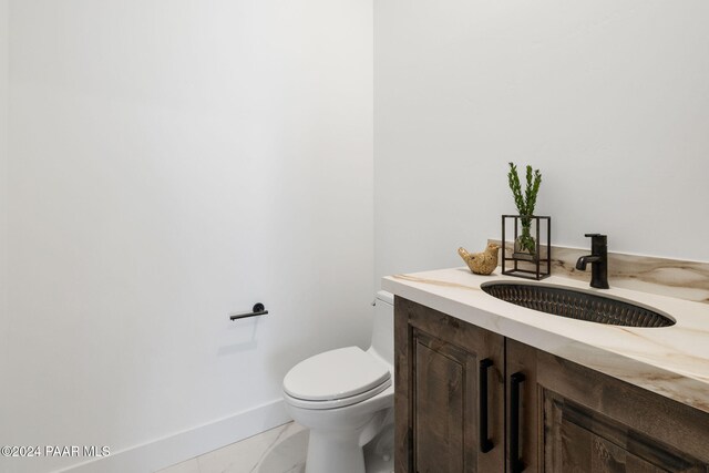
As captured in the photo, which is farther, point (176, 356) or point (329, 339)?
point (329, 339)

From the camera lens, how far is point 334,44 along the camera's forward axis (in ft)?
6.16

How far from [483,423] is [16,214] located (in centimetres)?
170

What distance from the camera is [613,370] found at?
20.6 inches

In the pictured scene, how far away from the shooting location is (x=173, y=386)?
1524 millimetres

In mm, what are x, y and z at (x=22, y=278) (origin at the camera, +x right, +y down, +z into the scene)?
(-1245, 158, 1236)

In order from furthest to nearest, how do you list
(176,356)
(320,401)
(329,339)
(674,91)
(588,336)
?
(329,339), (176,356), (320,401), (674,91), (588,336)

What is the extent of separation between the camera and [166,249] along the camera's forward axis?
59.0 inches

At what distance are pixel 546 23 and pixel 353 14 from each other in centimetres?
118

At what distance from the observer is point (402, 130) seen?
179 cm

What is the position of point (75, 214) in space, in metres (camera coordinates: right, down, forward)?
(-1.11, -0.09, 1.32)

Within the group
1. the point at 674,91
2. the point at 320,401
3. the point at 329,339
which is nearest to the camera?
the point at 674,91

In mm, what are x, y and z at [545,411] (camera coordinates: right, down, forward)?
(376, 344, 648)

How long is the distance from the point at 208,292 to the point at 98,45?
3.69 ft

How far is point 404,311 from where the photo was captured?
1025 millimetres

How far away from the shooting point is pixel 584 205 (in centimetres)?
106

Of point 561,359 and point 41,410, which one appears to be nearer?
point 561,359

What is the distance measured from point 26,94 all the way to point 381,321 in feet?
5.59

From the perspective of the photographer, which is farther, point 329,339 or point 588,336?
point 329,339

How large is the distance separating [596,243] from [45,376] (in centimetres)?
200

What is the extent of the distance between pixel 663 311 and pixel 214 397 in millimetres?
1753

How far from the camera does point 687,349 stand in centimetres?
53

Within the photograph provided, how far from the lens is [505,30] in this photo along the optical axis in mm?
1271
